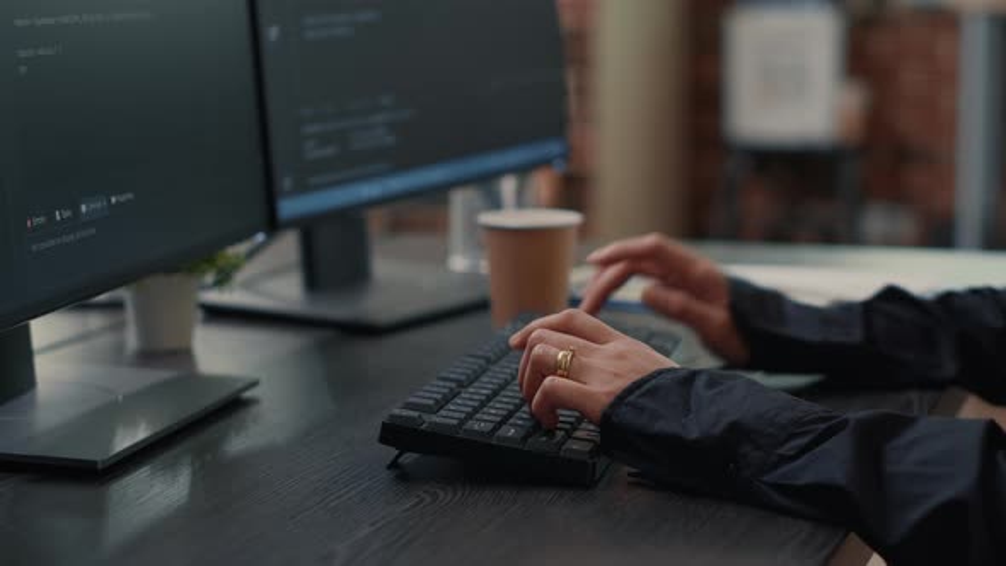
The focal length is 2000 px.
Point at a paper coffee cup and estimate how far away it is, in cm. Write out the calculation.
Location: (529, 259)
Edge pixels: (512, 319), (539, 208)
Span in pixels = √((539 − 512)² + (319 − 208)²) = 114 px
True span ≈ 10.0 cm
Distance from the camera = focal length × true span / span in pixels = 2000 × 10.0 / 114 = 175.4 cm
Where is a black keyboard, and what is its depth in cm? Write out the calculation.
Location: (500, 418)
Edge pixels: (381, 425), (670, 353)
Span in pixels = √((670 − 381)² + (425 − 353)²) = 298 px
True span ≈ 20.7 cm
Distance from the camera = focal length × true span / span in pixels = 2000 × 20.7 / 298 = 138.9 cm
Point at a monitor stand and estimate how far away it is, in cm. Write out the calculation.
Location: (348, 283)
Edge pixels: (205, 294), (488, 287)
Span in pixels = √((488 − 205)² + (294 − 287)²) = 283 px
True span ≈ 26.8 cm
Distance from the camera = focal length × true span / span in pixels = 2000 × 26.8 / 283 = 189.4 cm
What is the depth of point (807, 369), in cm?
161.1
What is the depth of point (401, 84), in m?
1.814
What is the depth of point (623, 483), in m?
1.363
